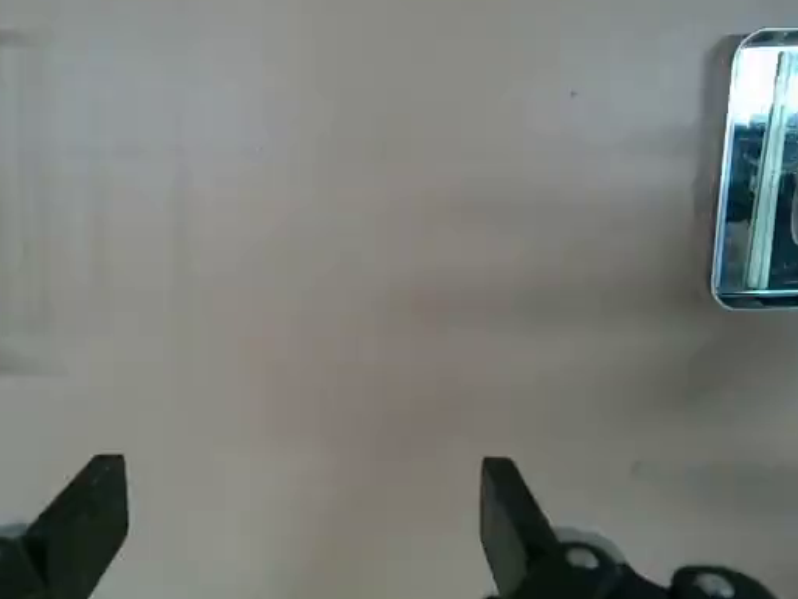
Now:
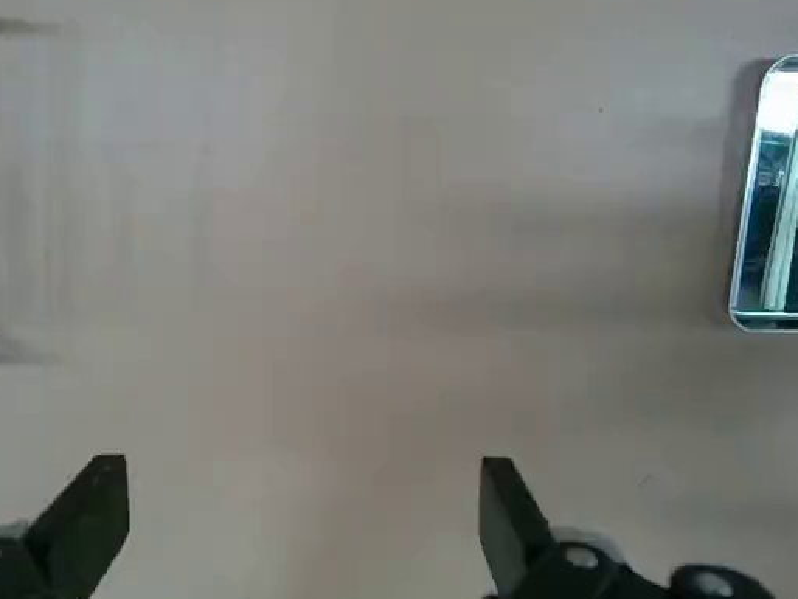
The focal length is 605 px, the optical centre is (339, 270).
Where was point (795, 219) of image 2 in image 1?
[775, 196]
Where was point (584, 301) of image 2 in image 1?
[565, 288]
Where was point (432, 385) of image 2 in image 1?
[416, 379]
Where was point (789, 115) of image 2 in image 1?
[763, 92]
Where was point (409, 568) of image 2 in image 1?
[402, 564]
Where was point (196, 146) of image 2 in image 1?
[167, 149]
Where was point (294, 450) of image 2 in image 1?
[280, 450]
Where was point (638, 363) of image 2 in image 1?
[623, 348]
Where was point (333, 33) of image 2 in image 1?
[298, 29]
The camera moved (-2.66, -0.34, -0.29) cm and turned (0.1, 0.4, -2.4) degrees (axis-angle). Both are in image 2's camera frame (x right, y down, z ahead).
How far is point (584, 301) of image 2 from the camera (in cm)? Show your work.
Match in image 1: (565, 288)
Lens distortion: small
Corrected for the turn = (565, 288) rotated by (-0.1, -0.4, 2.4) degrees = (559, 298)
Shift in x = 559 - 584 = -25 px
Pixels from centre = 559 - 339 = 220 px
Depth = (focal length * move right - pixels from centre * move ahead) / shift = (605 * (-2.66) - 220 * (-0.29)) / (-25) = (-1609.3 - (-63.8)) / (-25) = -1545.5 / (-25) = 61.8 cm
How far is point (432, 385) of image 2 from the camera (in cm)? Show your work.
Match in image 1: (416, 379)
Lens distortion: small
Corrected for the turn = (416, 379) rotated by (-0.1, -0.4, 2.4) degrees = (407, 383)
Shift in x = 407 - 432 = -25 px
Pixels from centre = 407 - 339 = 68 px
Depth = (focal length * move right - pixels from centre * move ahead) / shift = (605 * (-2.66) - 68 * (-0.29)) / (-25) = (-1609.3 - (-19.72)) / (-25) = -1589.58 / (-25) = 63.6 cm
